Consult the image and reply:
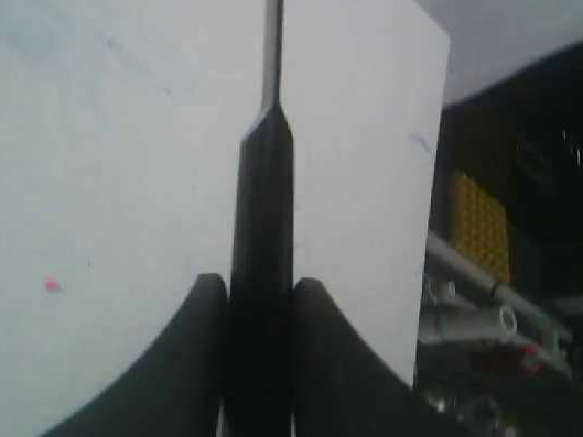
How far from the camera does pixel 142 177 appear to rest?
0.937 ft

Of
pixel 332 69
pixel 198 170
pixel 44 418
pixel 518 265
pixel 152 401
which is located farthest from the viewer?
pixel 518 265

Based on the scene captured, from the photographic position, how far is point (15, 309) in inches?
9.05

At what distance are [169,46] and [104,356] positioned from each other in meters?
0.184

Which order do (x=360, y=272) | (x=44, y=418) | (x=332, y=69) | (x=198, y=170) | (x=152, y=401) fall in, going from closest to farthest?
(x=152, y=401) < (x=44, y=418) < (x=198, y=170) < (x=360, y=272) < (x=332, y=69)

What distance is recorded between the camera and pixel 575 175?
7.124 ft

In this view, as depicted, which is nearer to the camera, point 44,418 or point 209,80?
point 44,418

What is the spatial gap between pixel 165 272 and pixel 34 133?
0.305 ft

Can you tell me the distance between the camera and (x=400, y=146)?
17.20 inches

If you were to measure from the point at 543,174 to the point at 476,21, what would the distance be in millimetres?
1804

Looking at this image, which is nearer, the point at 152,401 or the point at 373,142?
the point at 152,401

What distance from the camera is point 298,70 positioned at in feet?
1.280

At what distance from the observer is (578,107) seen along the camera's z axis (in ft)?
6.438

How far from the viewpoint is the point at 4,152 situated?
24.6 cm

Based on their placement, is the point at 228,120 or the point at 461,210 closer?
the point at 228,120

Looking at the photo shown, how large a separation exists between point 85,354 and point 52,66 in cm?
14.5

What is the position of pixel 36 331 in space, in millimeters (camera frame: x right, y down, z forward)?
(-109, 48, 232)

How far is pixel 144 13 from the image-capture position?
0.320 metres

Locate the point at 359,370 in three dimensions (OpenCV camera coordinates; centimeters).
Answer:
(1.0, 2.2, 8.1)

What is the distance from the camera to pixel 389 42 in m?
0.476

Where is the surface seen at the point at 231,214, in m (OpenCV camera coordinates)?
(-0.035, -0.003, 0.314)

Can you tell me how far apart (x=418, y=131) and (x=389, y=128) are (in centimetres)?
3.6

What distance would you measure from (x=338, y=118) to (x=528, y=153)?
1.958 metres
